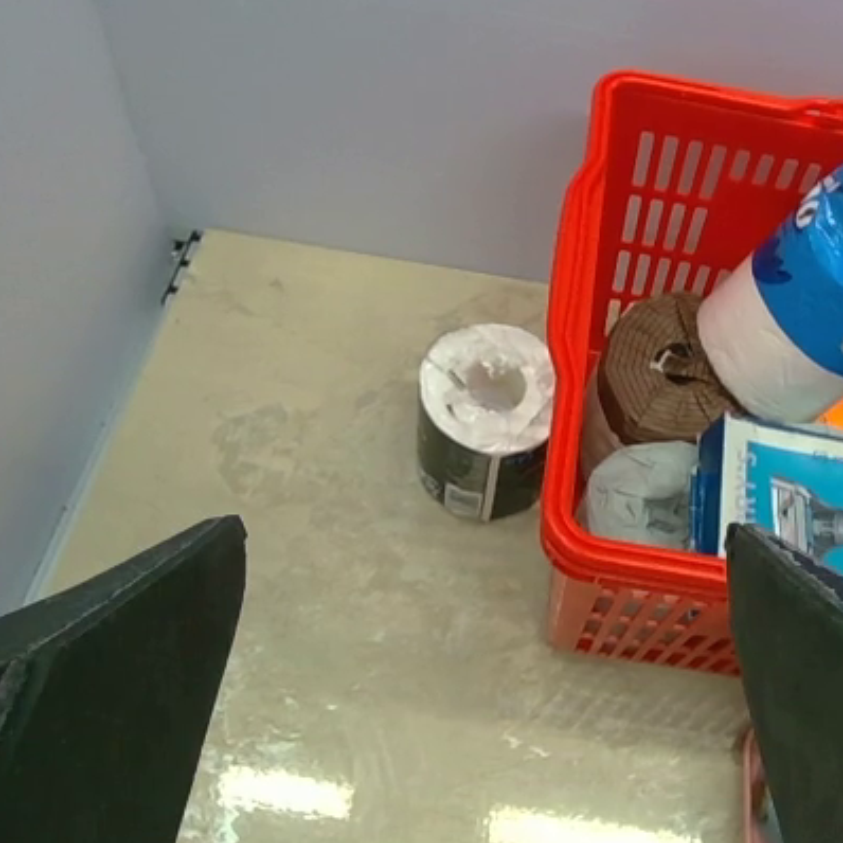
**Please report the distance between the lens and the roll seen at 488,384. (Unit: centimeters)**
52.9

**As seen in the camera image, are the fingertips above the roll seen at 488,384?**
no

